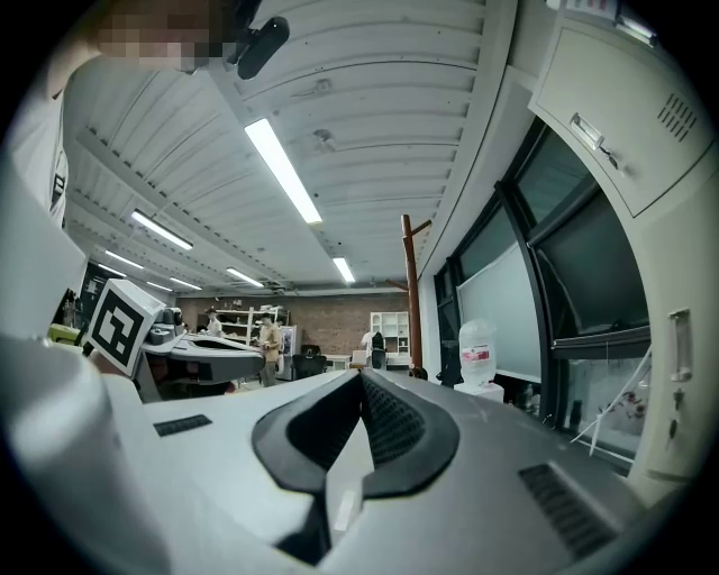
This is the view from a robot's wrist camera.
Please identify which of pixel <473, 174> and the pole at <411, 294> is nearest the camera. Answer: The pole at <411, 294>, by the look of it.
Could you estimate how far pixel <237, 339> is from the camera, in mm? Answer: 4511 millimetres.
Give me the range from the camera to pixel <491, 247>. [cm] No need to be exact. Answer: Looks like 175 centimetres.
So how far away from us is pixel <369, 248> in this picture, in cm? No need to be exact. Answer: It's 327 centimetres away.
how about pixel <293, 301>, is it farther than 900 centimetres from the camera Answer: no
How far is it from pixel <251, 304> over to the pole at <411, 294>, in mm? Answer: Roughly 6075 millimetres in a straight line.
